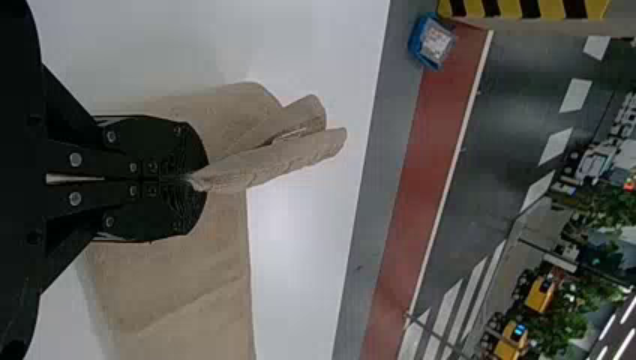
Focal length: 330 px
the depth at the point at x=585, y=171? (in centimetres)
about 732.6 cm
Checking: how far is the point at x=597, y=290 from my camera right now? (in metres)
about 9.312 m
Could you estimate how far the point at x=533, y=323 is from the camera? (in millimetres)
about 8403 mm
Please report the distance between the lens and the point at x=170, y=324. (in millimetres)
about 370 mm
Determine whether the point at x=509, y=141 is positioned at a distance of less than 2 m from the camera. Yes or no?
no
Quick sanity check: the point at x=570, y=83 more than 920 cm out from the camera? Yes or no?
no
